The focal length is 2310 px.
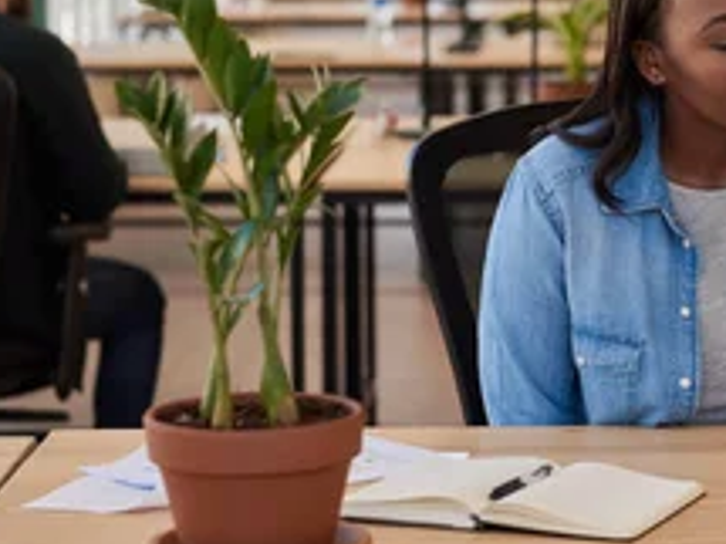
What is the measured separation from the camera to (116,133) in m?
5.00

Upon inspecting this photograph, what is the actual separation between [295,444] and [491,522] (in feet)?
0.76

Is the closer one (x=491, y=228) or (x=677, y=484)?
(x=677, y=484)

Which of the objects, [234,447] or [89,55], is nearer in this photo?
[234,447]

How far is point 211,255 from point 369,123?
3.72 meters

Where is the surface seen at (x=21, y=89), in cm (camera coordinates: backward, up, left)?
(-398, 31, 57)

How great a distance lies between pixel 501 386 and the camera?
7.36 ft

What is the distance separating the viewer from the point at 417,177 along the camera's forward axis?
2.49 metres

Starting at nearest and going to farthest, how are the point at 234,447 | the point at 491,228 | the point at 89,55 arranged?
the point at 234,447 → the point at 491,228 → the point at 89,55

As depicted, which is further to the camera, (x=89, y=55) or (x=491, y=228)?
(x=89, y=55)

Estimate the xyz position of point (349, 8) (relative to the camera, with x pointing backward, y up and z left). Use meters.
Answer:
(-12.74, 1.45, 0.08)

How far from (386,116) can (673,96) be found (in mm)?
3092

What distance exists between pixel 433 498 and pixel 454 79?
7.04 m

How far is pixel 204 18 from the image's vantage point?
1598 millimetres

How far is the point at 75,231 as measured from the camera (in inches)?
153

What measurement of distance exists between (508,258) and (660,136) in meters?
0.20

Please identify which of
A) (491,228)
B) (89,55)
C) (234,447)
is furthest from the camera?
(89,55)

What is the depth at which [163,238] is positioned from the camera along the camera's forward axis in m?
8.51

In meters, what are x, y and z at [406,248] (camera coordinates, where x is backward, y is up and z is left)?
(-8.60, 0.09, -0.16)

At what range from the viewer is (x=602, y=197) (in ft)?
7.34

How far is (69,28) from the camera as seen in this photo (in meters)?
11.7

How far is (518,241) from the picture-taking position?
2245 mm

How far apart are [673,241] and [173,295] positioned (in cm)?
520
